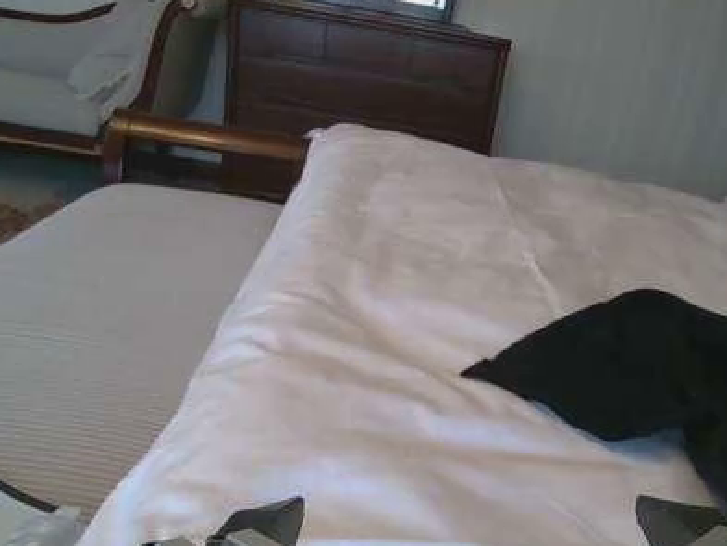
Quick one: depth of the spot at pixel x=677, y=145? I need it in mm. 3617 mm.
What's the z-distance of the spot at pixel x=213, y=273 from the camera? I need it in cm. 123.1 cm.
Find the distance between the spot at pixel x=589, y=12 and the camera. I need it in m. 3.455 m.
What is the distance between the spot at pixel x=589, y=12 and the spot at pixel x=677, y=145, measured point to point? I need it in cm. 79.3 cm.
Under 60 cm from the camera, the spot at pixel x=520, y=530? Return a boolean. True
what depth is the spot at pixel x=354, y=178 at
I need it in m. 1.266 m.
